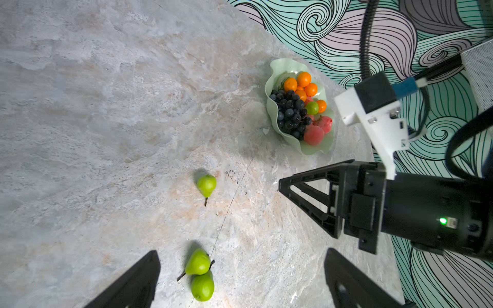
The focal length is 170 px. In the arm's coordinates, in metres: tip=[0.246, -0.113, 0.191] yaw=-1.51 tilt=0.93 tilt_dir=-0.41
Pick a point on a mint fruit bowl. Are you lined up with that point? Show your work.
Mint fruit bowl: at (275, 66)
Spot straight below the gripper: (171, 236)
Offset right in the image ≈ 0.169 m
Offset up in the image ≈ 0.321 m
Image right, in the arm's axes = (cos(yaw), sin(yaw)) = (cos(-1.51), sin(-1.51)) = (0.061, -0.998)
Image up, in the arm's axes = (-sin(yaw), cos(yaw)) = (0.998, 0.061)
Move = offset right · image right + offset up · image up = 0.169 · (0.061, -0.998) + 0.321 · (0.998, 0.061) = (0.331, -0.149) m
New position = tip + move = (0.246, -0.113) + (0.331, -0.149) = (0.577, -0.262) m
Distance to move = √(0.331² + (-0.149)²) = 0.363 m
Lined up (within 0.02 m)? 0.363 ≥ 0.02, so no
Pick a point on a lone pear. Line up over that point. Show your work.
Lone pear: at (207, 185)
Spot straight below the gripper: (171, 236)
Offset right in the image ≈ 0.038 m
Offset up in the image ≈ 0.068 m
Image right, in the arm's axes = (cos(yaw), sin(yaw)) = (cos(-1.51), sin(-1.51)) = (0.061, -0.998)
Image up, in the arm's axes = (-sin(yaw), cos(yaw)) = (0.998, 0.061)
Move = offset right · image right + offset up · image up = 0.038 · (0.061, -0.998) + 0.068 · (0.998, 0.061) = (0.070, -0.034) m
New position = tip + move = (0.246, -0.113) + (0.070, -0.034) = (0.316, -0.147) m
Distance to move = √(0.070² + (-0.034)²) = 0.078 m
Lined up before moving (within 0.02 m)? 0.078 ≥ 0.02, so no
